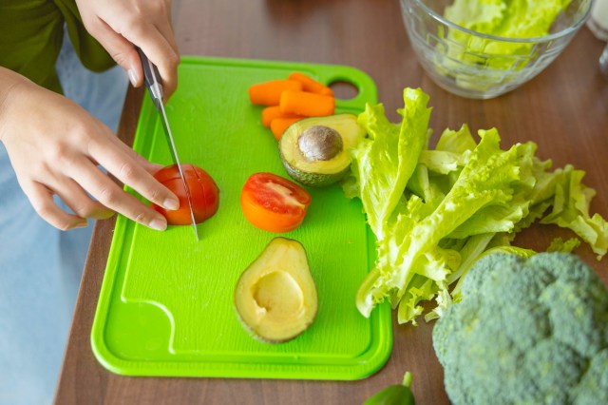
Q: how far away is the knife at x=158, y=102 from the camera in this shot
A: Its depth is about 792 mm.
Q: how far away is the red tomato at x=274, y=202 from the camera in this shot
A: Its depth is about 798 mm.
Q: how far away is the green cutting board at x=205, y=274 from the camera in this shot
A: Its depth is about 781 mm.
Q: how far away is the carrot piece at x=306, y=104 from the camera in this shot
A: Its depth is about 871 mm.
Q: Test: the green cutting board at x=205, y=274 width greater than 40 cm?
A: no
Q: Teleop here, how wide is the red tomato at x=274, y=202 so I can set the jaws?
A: Approximately 61 mm.
